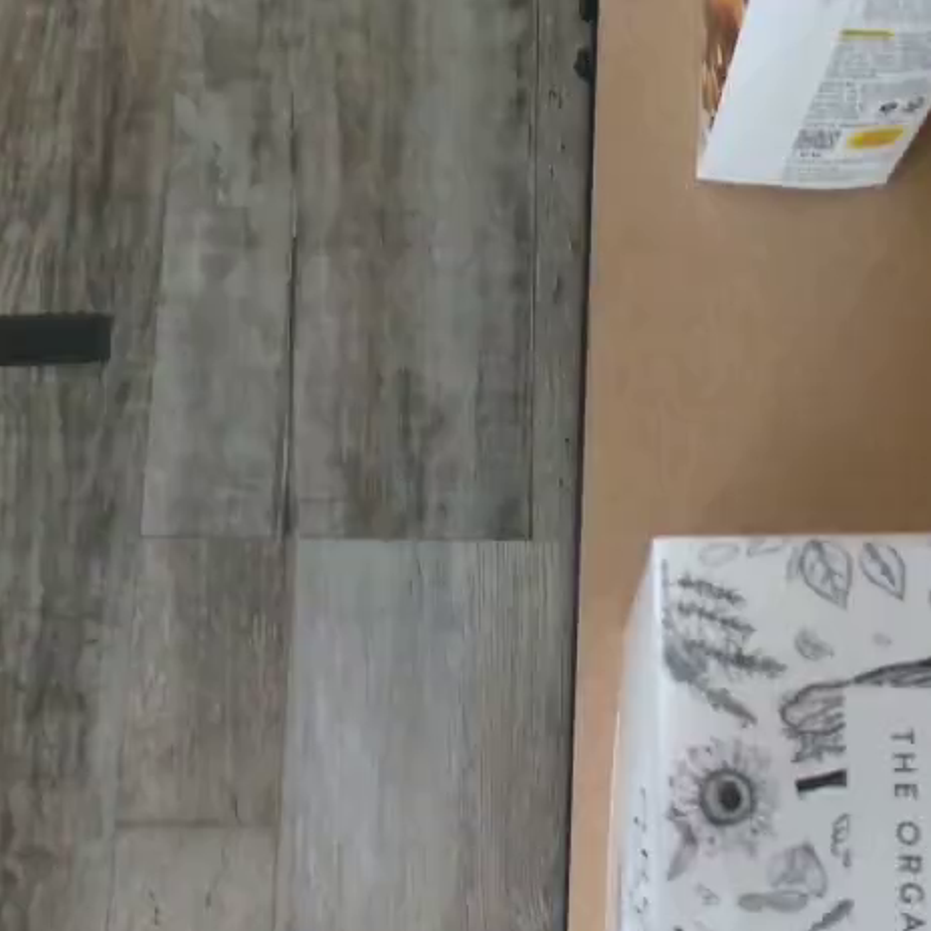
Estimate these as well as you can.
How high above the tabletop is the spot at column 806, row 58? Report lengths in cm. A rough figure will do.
8 centimetres
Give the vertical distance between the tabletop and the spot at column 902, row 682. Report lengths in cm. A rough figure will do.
19 centimetres
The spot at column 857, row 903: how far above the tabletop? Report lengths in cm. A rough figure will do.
19 centimetres
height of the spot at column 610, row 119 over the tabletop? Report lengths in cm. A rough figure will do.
0 centimetres
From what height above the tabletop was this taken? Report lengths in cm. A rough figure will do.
35 centimetres
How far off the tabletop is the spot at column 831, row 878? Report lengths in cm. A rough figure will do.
19 centimetres
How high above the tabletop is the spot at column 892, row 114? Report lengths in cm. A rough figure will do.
5 centimetres
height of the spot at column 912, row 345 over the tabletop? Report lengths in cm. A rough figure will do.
0 centimetres
